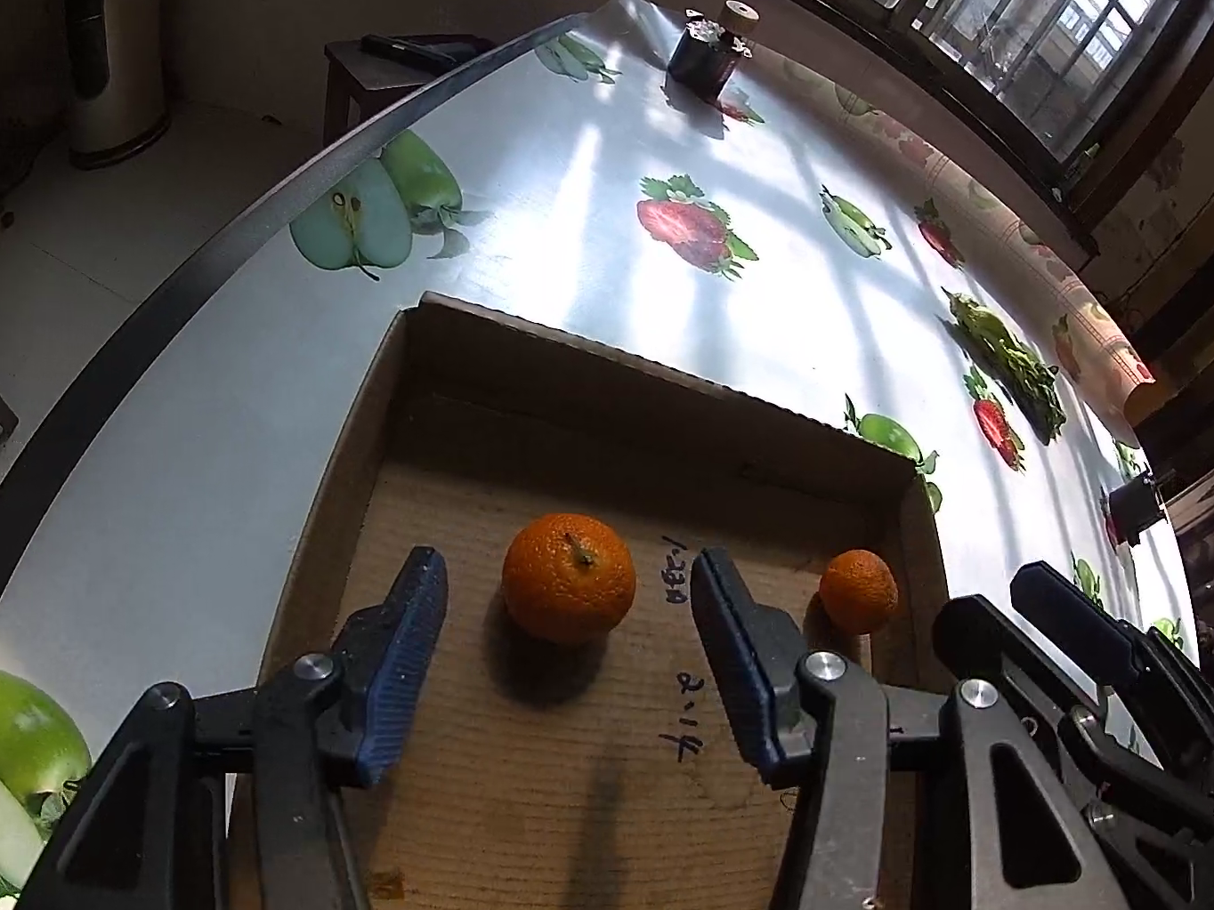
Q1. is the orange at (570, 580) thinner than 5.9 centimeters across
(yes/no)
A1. yes

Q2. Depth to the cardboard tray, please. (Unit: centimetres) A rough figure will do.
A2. 12 centimeters

